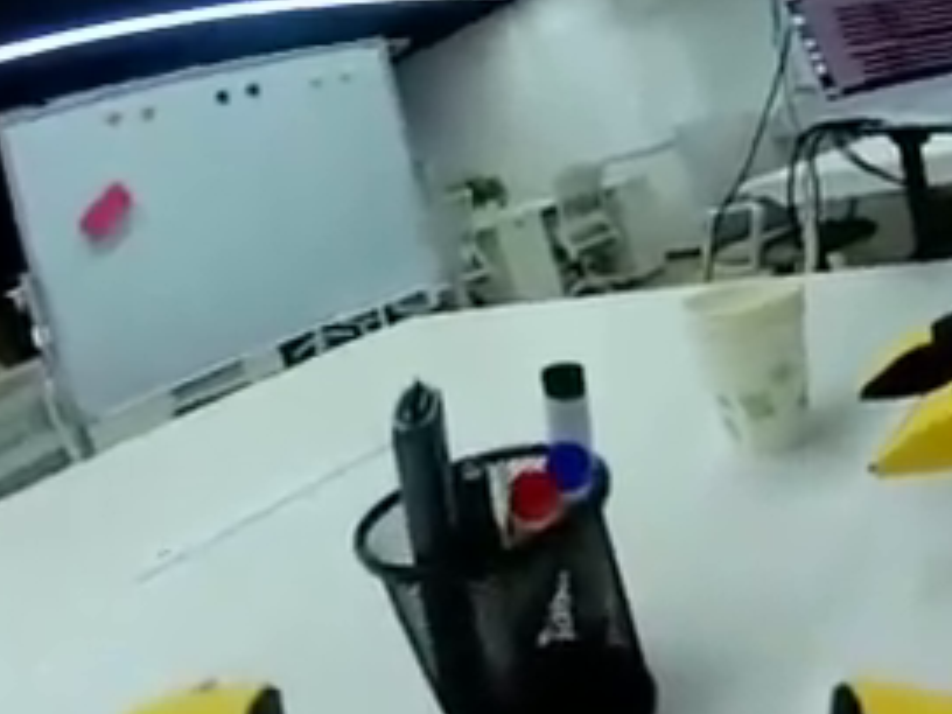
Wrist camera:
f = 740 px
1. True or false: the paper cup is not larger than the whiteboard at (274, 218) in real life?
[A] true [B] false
A
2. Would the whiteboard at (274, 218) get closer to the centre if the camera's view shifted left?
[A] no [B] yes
B
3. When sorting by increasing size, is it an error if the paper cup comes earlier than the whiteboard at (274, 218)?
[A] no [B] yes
A
